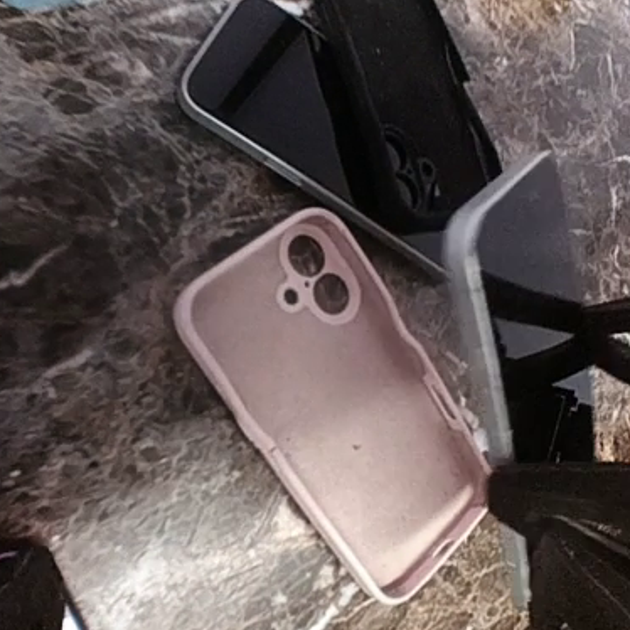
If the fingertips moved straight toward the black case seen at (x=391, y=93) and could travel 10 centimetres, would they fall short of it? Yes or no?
Yes.
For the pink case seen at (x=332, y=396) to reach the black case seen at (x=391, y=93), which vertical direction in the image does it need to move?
up
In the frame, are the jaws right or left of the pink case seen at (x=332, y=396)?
left
